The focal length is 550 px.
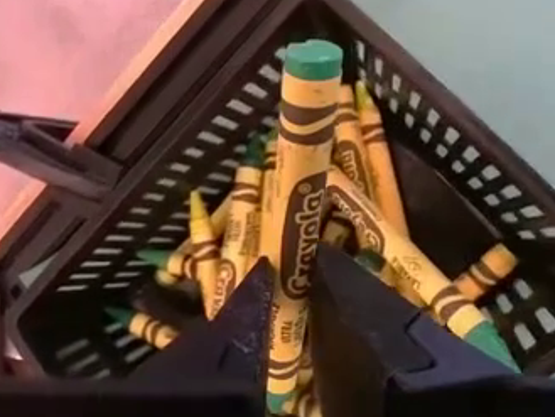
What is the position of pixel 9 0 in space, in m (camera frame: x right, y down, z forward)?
(-0.629, -0.486, 1.198)

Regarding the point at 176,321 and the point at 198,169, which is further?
the point at 176,321

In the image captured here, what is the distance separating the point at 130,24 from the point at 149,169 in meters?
1.042

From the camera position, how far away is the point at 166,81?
0.202 m

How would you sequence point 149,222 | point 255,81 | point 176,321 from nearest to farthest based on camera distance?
point 255,81 < point 149,222 < point 176,321

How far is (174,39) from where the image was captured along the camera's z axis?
197mm

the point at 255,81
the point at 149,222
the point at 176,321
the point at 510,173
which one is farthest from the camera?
the point at 176,321

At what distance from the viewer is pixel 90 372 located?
0.626 ft

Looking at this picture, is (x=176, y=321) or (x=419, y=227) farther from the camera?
(x=176, y=321)

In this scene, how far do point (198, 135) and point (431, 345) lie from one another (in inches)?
4.47

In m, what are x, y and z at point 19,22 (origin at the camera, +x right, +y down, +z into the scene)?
(-0.600, -0.430, 1.192)

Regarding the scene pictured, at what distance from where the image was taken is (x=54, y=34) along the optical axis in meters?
1.160

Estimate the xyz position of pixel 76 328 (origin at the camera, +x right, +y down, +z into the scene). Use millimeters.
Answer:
(-74, 44, 196)

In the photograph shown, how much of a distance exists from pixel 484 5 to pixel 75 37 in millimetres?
1134

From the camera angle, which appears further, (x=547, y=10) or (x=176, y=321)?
(x=176, y=321)

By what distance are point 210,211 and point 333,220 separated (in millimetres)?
47

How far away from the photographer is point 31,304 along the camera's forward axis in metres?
0.181

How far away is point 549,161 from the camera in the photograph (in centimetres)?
17.9

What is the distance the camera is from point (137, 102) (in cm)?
20.5

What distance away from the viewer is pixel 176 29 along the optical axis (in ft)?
0.646

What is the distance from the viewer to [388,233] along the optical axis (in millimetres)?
168

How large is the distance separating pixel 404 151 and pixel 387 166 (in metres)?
0.011

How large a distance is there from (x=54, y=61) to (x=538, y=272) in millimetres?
1204
